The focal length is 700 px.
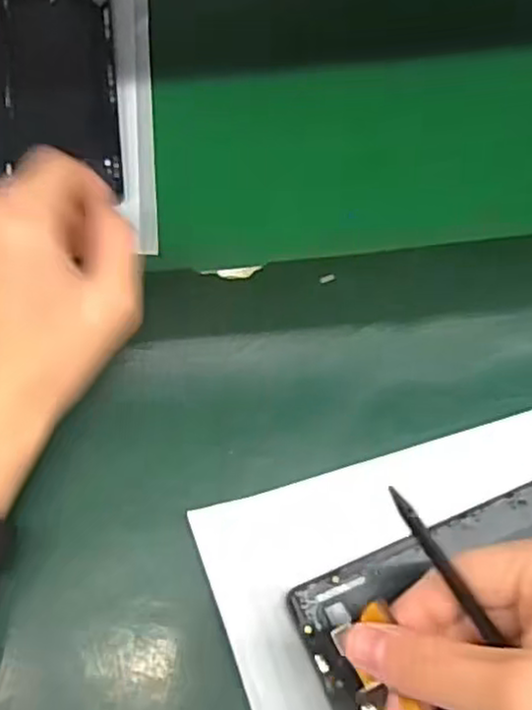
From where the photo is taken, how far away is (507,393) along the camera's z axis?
0.36 m

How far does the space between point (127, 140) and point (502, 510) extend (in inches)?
10.98

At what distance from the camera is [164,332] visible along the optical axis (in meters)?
0.35

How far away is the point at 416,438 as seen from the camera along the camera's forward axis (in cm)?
34.5

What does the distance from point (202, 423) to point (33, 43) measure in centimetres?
27.1

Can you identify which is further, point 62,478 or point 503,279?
point 503,279

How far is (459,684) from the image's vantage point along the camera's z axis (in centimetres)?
23.4

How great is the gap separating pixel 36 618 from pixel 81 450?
0.07 metres

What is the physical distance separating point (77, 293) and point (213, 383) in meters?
0.09

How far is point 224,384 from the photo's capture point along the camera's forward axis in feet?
1.15

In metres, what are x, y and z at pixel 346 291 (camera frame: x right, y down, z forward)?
(0.040, -0.033, 0.367)

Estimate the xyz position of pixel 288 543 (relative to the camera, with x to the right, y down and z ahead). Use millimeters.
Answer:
(9, 83, 312)

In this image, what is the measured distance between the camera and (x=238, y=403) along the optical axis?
0.35 meters

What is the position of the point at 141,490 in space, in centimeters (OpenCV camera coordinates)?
(-5.9, 6.4, 32.4)

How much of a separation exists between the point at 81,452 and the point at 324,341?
13.3 centimetres

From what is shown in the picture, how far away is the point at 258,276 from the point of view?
369 millimetres

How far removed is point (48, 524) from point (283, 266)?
0.17m

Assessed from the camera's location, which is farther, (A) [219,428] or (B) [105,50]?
(B) [105,50]

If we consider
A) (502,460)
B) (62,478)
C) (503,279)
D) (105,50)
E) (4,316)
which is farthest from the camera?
(105,50)

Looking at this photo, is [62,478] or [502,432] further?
[502,432]

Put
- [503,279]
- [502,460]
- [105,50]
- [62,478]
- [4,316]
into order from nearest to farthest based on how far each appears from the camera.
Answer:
[4,316] < [62,478] < [502,460] < [503,279] < [105,50]

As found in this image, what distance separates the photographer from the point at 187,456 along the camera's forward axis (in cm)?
33.6

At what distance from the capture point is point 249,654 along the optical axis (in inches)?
11.32
